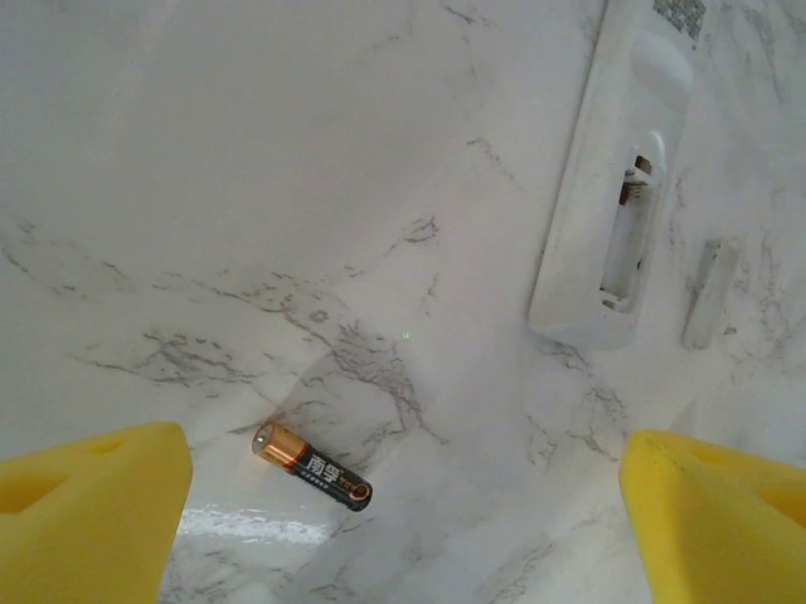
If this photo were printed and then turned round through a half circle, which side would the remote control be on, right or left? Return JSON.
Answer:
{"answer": "left"}
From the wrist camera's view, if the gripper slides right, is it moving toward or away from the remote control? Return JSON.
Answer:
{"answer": "toward"}
